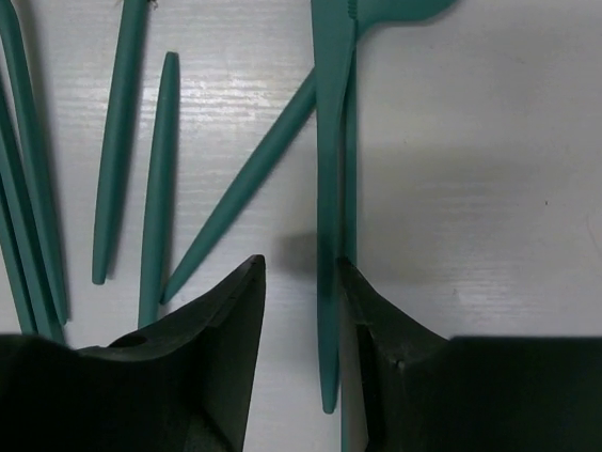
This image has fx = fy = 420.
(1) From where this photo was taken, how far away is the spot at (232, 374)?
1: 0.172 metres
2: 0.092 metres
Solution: 2: 0.092 metres
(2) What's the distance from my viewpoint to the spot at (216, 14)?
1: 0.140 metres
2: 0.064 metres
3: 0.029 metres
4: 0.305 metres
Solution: 1: 0.140 metres
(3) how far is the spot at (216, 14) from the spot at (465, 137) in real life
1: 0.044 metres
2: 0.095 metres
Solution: 2: 0.095 metres
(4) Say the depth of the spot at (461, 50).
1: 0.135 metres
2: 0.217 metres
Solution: 1: 0.135 metres
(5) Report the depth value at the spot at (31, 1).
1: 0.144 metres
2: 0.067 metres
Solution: 1: 0.144 metres
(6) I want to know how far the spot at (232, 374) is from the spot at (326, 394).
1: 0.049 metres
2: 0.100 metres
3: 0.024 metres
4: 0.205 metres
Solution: 2: 0.100 metres
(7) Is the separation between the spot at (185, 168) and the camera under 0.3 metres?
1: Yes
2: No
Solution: 1: Yes
